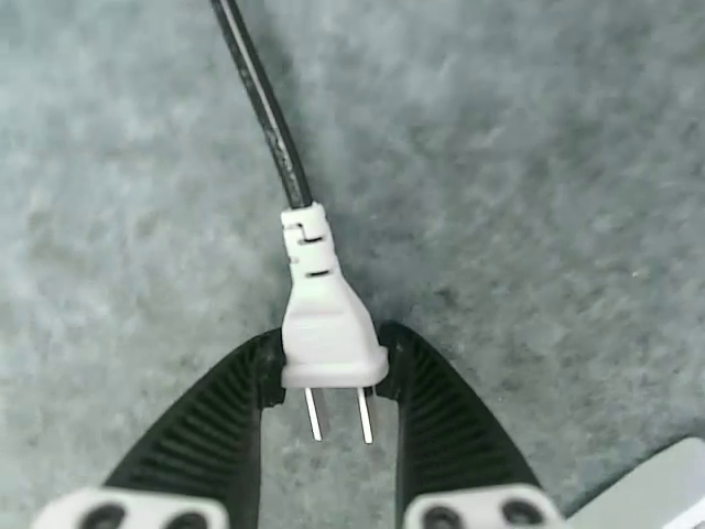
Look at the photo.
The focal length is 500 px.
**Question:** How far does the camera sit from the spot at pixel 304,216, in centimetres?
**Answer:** about 10.3 centimetres

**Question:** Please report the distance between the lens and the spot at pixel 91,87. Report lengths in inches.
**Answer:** about 3.9 inches

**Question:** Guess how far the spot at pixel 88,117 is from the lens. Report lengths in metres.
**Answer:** about 0.101 metres

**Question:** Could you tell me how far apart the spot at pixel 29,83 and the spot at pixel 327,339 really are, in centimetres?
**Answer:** about 7.9 centimetres

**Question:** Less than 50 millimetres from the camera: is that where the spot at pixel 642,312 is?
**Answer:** no

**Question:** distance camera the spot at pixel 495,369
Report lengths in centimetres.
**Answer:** about 12.5 centimetres

